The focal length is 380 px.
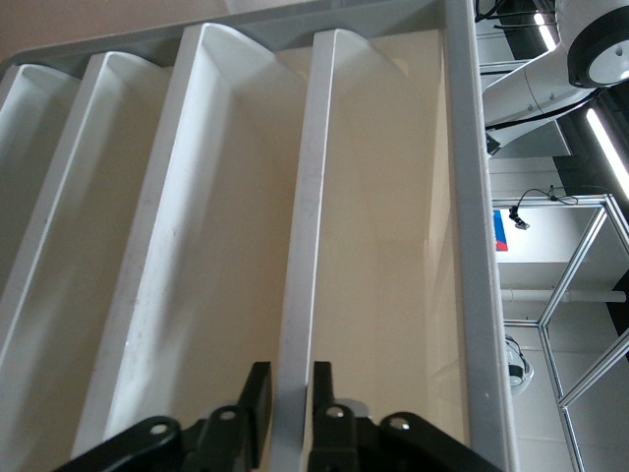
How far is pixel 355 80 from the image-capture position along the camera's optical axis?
0.219 metres

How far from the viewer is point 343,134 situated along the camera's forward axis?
0.240m

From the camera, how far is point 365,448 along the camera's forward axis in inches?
4.24

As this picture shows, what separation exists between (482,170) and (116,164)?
0.203 metres

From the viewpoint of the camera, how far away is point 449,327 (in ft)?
0.521

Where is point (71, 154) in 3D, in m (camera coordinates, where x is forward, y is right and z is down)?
(0.204, -0.133, -0.046)

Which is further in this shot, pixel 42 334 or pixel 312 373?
pixel 42 334

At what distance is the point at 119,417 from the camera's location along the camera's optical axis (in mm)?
145

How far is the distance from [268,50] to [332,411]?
0.193 meters

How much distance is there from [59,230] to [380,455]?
0.187 m

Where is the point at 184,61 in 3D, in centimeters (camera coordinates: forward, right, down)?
(20.2, -7.1, -9.5)

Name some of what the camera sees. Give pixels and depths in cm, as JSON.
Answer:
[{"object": "top drawer", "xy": [300, 246], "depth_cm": 16.3}]

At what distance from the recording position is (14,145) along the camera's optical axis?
23.6 centimetres

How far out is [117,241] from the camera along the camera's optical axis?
223 millimetres

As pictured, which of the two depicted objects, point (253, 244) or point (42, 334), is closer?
point (42, 334)

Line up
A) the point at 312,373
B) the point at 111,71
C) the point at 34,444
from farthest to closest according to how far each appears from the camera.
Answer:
the point at 111,71
the point at 34,444
the point at 312,373

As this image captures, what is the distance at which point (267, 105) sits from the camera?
0.788 ft

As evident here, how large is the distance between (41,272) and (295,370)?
0.138 meters
